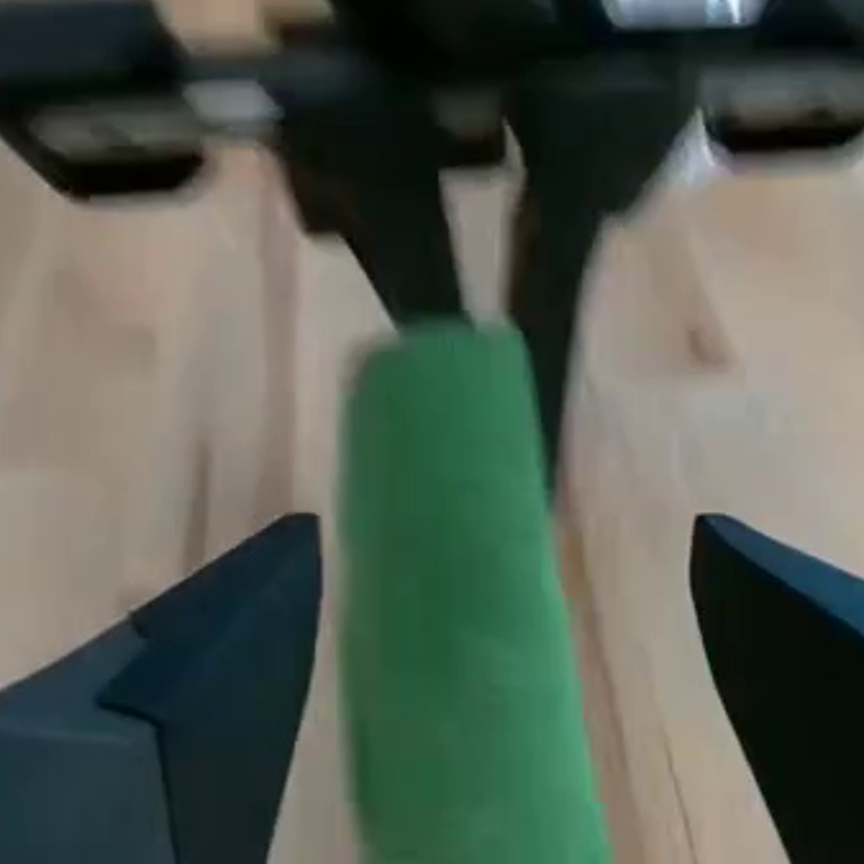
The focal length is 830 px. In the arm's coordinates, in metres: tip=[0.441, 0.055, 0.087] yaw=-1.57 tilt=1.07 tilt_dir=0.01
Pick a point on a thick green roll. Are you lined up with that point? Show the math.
Thick green roll: at (473, 770)
Spot straight below the gripper: (504, 634)
Gap right in the image ≈ -0.005 m
Gap up in the image ≈ -0.018 m
Image right, in the arm's axes = (cos(yaw), sin(yaw)) = (cos(-1.57), sin(-1.57)) = (0.001, -1.000)
Image up, in the arm's axes = (-sin(yaw), cos(yaw)) = (1.000, 0.001)
Move = gap right × image right + gap up × image up = -0.005 × (0.001, -1.000) + (-0.018) × (1.000, 0.001) = (-0.018, 0.005) m
Target = tip + move = (0.441, 0.055) + (-0.018, 0.005) = (0.423, 0.060) m
Distance to move = √((-0.018)² + 0.005²) = 0.019 m
Lined up (within 0.02 m)? 0.019 < 0.02, so yes
